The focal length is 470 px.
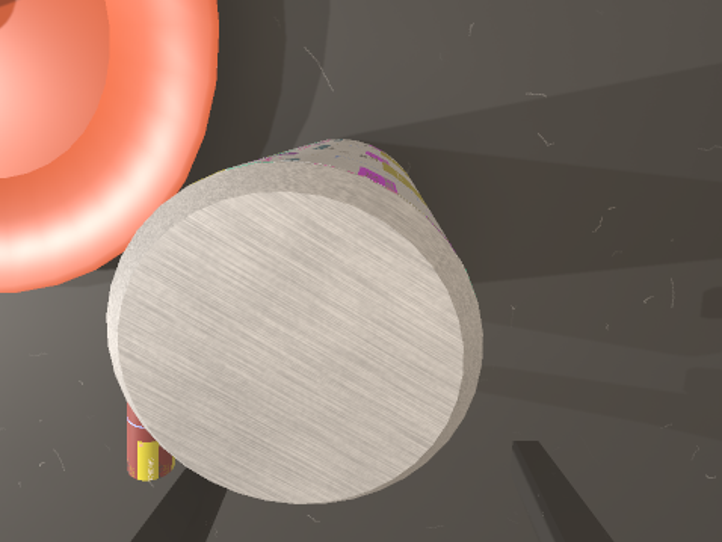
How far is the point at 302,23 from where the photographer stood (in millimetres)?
173

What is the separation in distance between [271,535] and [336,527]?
0.116ft

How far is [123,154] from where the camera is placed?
17.8 cm

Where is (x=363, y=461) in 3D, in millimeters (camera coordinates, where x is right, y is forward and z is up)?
(0, 83, -34)

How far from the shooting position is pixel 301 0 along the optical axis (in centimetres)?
17.1

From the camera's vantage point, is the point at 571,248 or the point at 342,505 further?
the point at 342,505

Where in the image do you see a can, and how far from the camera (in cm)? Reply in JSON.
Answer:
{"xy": [296, 326], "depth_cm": 7.6}

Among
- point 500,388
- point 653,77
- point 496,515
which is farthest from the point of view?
point 496,515

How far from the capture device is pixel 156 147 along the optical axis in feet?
0.57

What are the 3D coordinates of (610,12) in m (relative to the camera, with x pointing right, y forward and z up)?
(0.089, 0.169, 0.092)

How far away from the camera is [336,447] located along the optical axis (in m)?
0.08

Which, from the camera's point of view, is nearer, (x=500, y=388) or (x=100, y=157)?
(x=100, y=157)

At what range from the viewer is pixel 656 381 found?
212 mm

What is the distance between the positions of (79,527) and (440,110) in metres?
0.28

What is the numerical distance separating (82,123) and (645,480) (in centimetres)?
29.9

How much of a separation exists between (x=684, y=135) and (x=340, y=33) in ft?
0.45

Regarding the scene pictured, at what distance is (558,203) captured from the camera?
189mm

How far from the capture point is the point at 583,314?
20.3 cm
